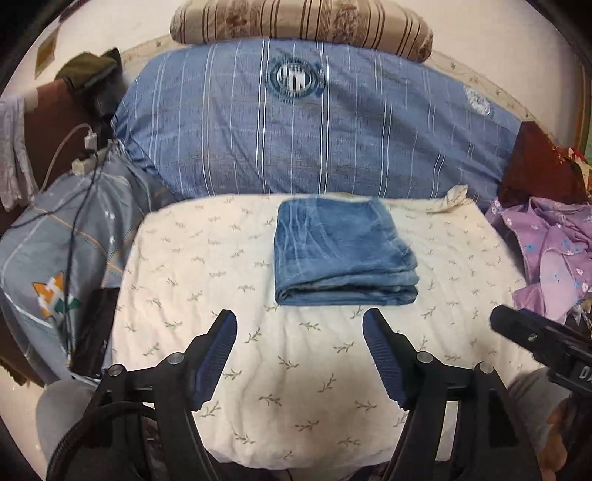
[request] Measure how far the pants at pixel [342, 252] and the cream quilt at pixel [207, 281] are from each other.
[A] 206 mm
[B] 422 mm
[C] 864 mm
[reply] A
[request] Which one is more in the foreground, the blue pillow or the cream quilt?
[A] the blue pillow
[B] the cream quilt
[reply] B
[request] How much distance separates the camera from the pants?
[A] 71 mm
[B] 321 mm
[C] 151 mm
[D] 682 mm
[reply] B
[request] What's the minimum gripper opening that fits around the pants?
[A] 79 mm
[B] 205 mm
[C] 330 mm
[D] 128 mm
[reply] B
